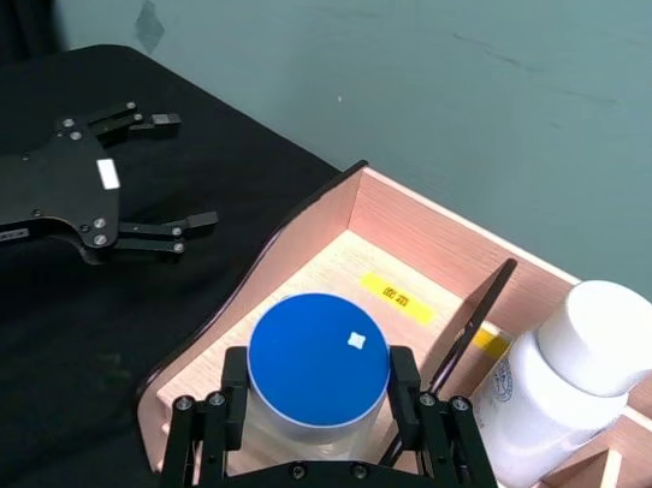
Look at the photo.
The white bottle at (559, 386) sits 17.2 centimeters from the camera.
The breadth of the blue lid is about 4.7 centimeters.
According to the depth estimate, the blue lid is 15.6 centimeters from the camera.
